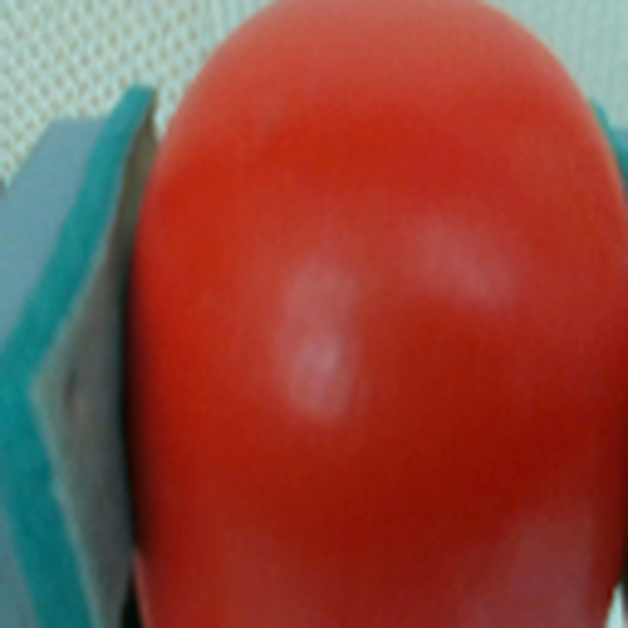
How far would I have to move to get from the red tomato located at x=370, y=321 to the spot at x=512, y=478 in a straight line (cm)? About 1.8 cm, straight-line.
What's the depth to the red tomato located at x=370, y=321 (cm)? 5.5 cm.
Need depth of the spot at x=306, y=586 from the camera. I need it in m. It's about 0.061 m away.
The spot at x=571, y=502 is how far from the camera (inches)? That's 2.4 in.
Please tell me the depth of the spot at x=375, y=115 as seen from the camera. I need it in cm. Close to 5.8 cm.
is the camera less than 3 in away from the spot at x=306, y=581 yes
